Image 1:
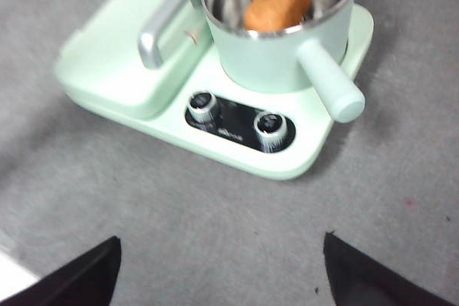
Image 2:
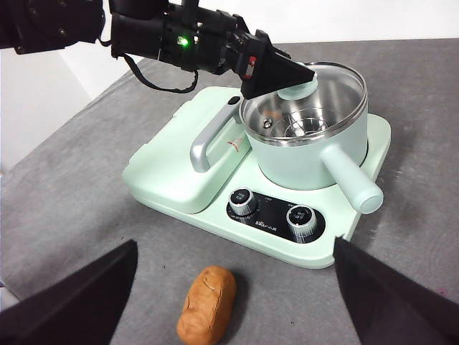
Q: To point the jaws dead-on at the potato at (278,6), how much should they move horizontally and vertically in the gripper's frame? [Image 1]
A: Right by 5.6cm and up by 9.5cm
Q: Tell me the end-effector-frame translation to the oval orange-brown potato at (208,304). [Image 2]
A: Left by 3.0cm, down by 19.9cm and forward by 18.2cm
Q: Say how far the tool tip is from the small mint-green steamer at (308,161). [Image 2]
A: 27.4cm
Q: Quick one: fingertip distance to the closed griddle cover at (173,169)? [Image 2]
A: 37.5cm
